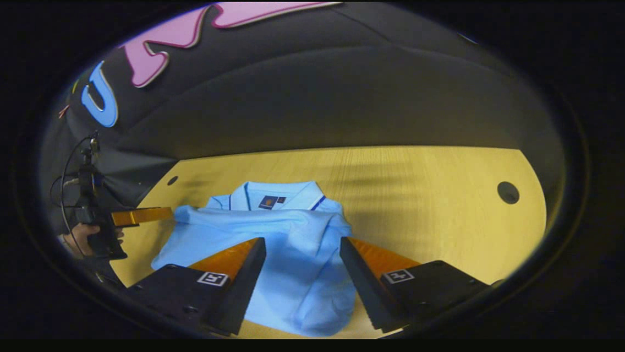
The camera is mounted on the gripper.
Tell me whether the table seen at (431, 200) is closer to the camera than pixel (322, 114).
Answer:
yes
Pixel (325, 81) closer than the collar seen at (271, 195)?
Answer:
yes
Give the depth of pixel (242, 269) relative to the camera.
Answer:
8cm
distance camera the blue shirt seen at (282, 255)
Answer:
19cm
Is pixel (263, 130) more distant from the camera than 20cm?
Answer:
yes
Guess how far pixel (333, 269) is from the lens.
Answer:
17cm
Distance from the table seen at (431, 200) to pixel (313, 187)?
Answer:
19cm
